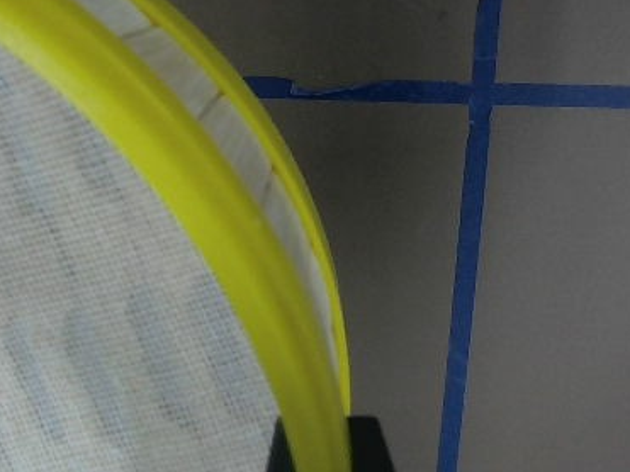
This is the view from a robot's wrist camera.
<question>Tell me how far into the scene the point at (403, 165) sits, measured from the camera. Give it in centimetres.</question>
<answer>35.6 cm</answer>
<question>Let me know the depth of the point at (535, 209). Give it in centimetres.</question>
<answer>36.2 cm</answer>
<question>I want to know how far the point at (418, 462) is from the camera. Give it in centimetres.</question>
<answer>40.9 cm</answer>
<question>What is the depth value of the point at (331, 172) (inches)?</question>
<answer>14.1 in</answer>
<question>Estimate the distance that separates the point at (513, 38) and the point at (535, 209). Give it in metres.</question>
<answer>0.079 m</answer>
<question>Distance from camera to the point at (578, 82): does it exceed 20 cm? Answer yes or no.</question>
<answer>Yes</answer>
